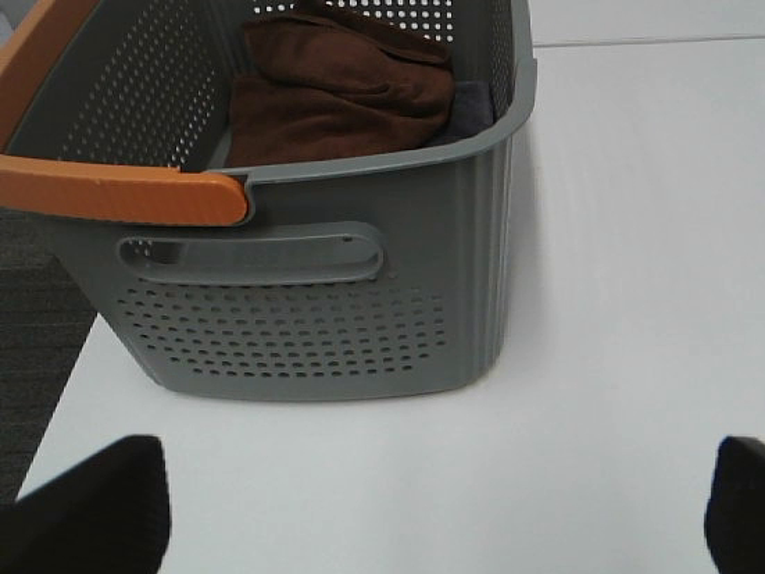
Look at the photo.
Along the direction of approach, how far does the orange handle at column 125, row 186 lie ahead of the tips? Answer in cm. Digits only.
15.1

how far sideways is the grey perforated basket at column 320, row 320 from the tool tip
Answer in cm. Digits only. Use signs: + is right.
-5.5

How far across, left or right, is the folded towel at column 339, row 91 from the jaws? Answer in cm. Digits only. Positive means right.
-6.8

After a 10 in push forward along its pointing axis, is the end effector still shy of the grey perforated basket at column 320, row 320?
No.

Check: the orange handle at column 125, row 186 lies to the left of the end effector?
Yes.

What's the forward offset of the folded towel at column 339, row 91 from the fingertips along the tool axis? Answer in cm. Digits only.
41.6

